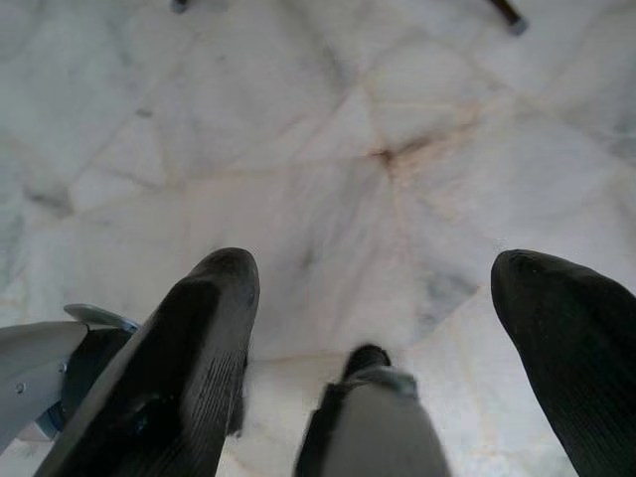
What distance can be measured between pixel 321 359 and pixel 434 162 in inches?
14.56

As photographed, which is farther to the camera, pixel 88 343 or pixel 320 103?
pixel 320 103

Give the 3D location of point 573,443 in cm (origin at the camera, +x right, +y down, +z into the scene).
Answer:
(4.4, 3.6, 6.9)

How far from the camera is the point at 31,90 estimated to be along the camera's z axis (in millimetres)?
856

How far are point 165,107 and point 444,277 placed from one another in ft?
2.06

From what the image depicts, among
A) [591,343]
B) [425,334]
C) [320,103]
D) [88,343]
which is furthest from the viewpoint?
[320,103]

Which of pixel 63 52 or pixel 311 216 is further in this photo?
pixel 63 52

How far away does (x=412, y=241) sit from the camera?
0.65 metres

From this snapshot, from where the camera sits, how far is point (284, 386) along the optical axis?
637 mm

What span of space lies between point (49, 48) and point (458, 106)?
33.71 inches

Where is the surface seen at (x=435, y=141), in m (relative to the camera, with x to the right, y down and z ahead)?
(0.196, -0.159, 0.675)

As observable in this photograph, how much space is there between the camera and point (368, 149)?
0.69 m

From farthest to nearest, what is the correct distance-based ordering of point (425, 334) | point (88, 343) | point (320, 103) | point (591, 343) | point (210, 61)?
point (210, 61)
point (320, 103)
point (425, 334)
point (88, 343)
point (591, 343)

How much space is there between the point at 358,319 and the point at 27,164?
0.76 m

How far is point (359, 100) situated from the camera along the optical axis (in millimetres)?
709

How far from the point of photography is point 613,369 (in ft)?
0.20

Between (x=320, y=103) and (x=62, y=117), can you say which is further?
(x=62, y=117)

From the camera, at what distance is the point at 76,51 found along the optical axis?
0.85 metres

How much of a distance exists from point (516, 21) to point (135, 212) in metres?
0.76

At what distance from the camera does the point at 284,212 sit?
0.69 m

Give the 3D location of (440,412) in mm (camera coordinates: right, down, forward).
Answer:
(181, 262, 599)

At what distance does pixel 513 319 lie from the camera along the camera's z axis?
9.1cm

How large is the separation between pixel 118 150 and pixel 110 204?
113mm
